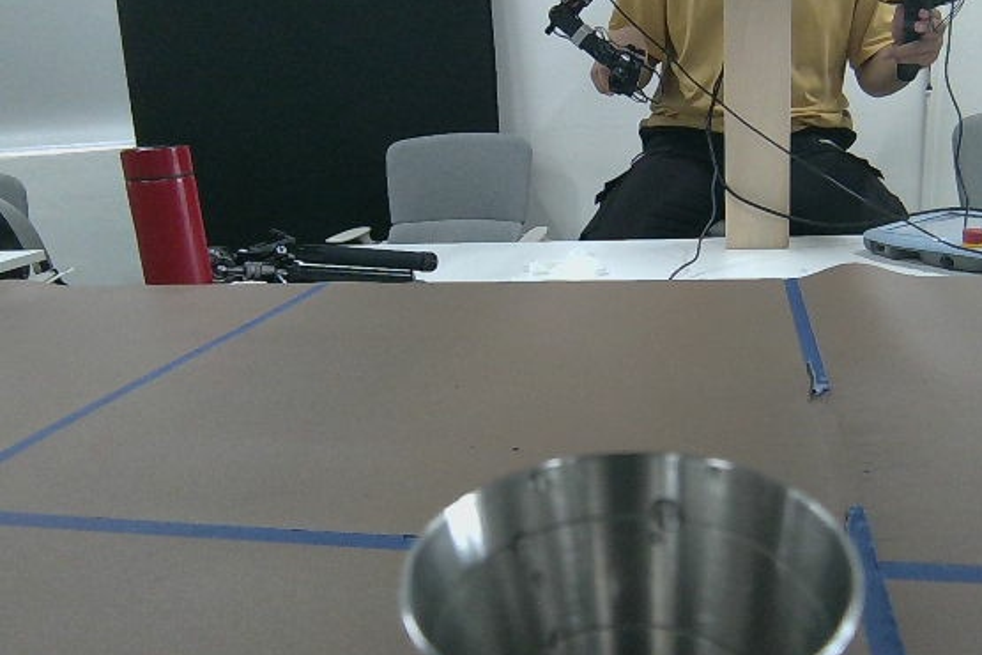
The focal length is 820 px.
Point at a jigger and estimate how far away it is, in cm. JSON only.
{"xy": [595, 592], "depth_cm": 10.8}
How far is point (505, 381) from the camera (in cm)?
47.5
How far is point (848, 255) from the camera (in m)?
1.177
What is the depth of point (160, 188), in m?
0.800
